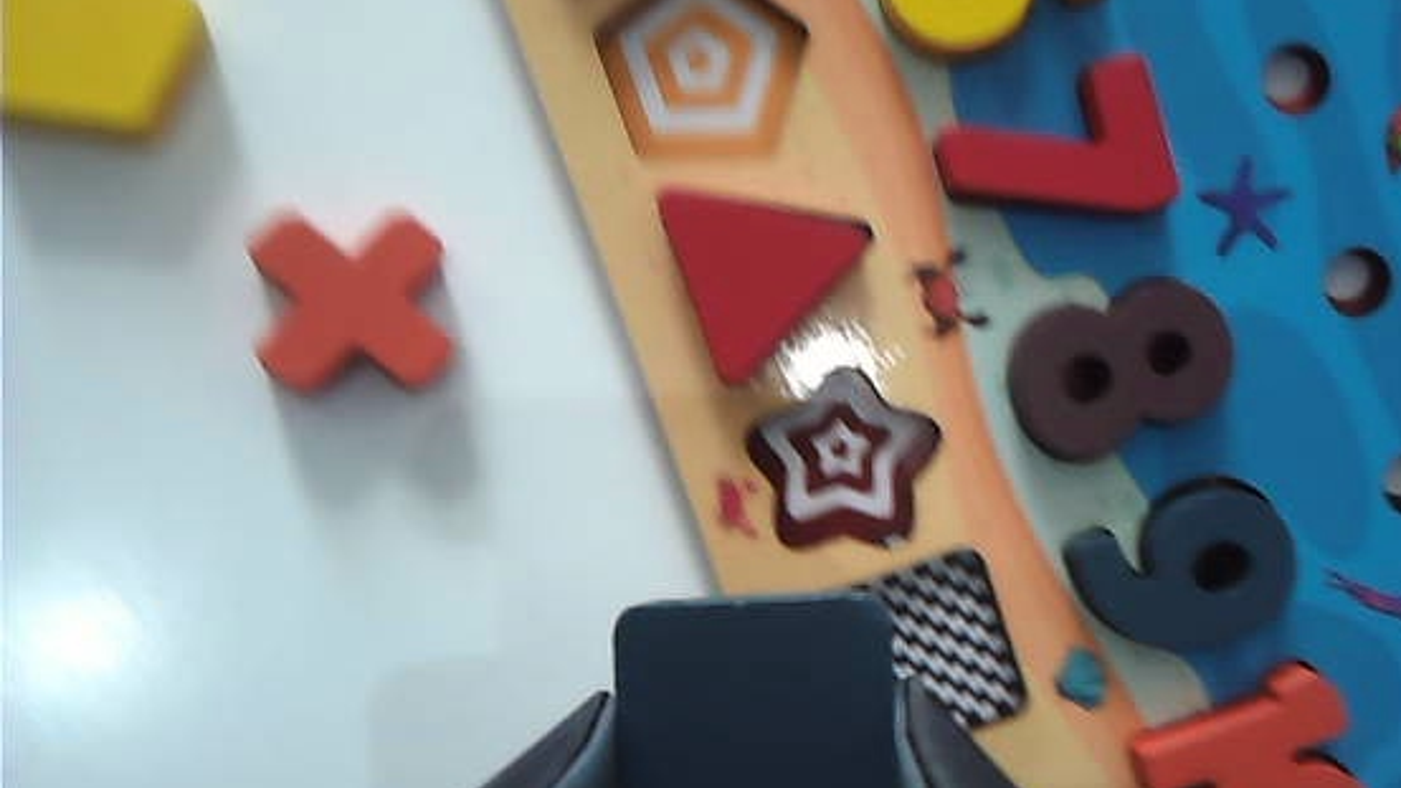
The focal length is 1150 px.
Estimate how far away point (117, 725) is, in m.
0.18
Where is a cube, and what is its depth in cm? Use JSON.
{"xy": [756, 738], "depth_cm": 12.6}
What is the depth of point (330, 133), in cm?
18.8
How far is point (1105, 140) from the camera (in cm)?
19.3
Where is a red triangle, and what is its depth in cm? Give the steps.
Location: (753, 274)
Endpoints: (738, 382), (767, 202)
Size in the image = sqrt((767 - 738)**2 + (382 - 202)**2) = 182 px
Real size ~ 3.0 cm
Depth = focal length * real size / size in the image = 1150 * 3.0 / 182 = 19.0 cm
